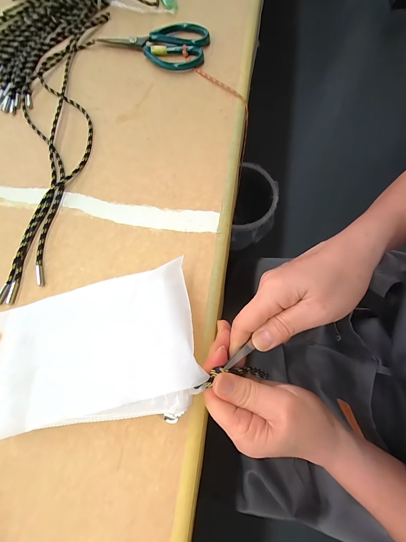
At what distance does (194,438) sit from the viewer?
226 mm

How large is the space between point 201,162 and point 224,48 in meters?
0.212

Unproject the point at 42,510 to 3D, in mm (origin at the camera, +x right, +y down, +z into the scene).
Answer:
(-137, 204, 215)

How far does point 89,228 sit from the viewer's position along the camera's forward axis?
0.304m

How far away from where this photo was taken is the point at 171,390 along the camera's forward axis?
19.9 centimetres

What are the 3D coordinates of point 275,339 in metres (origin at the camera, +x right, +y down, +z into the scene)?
(0.063, 0.059, 0.217)

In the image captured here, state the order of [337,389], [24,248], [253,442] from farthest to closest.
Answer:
[337,389], [24,248], [253,442]

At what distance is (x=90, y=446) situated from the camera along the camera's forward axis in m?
0.228

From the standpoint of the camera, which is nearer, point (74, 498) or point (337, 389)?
point (74, 498)

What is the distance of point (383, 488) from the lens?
0.685ft

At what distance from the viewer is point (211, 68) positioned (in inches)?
15.48

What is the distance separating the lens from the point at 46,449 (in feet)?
0.750

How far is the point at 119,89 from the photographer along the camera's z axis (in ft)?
1.270

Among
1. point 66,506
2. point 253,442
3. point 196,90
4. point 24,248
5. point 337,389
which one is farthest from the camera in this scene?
point 196,90

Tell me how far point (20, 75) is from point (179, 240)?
0.380 meters

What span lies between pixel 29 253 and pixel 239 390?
0.279m

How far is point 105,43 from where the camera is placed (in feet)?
1.344

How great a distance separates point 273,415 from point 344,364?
17.2 centimetres

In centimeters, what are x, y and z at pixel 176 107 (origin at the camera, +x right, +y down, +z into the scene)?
(-3.8, -23.4, 36.1)

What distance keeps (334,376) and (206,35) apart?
0.540m

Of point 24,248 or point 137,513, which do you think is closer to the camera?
point 137,513

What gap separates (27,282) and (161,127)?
0.871 ft

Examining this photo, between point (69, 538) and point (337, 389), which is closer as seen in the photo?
point (69, 538)
